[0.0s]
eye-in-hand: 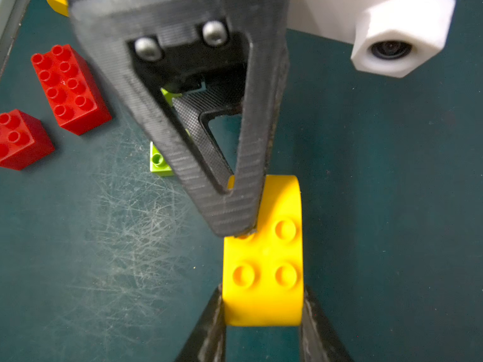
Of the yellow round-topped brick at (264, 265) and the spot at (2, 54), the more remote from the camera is the spot at (2, 54).
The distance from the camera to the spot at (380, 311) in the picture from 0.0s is 17.4 cm.
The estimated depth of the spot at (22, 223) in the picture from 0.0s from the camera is 18.8 cm.
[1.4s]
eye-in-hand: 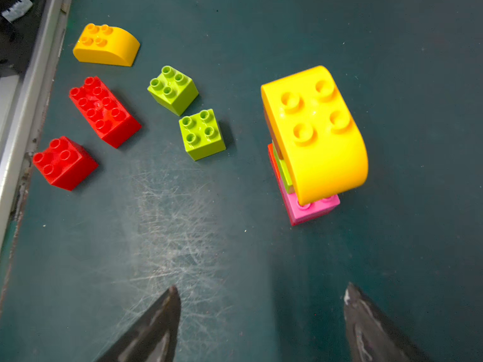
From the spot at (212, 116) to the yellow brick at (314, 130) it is 12.3 cm.
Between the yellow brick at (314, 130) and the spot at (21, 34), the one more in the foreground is the yellow brick at (314, 130).
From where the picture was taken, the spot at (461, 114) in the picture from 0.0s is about 20.7 cm away.
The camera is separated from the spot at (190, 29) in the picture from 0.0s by 6.4 cm.
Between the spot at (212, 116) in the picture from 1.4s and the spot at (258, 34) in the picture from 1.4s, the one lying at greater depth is the spot at (258, 34) in the picture from 1.4s.
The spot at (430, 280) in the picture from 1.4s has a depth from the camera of 15.2 cm.
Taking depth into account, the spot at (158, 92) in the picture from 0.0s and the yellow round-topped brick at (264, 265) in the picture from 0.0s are 7.3 cm apart.
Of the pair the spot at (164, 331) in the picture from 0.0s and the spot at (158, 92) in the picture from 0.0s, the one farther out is the spot at (164, 331) in the picture from 0.0s.
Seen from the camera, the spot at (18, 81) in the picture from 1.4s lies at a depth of 26.0 cm.
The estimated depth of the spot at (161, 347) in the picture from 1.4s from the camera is 8.4 cm.
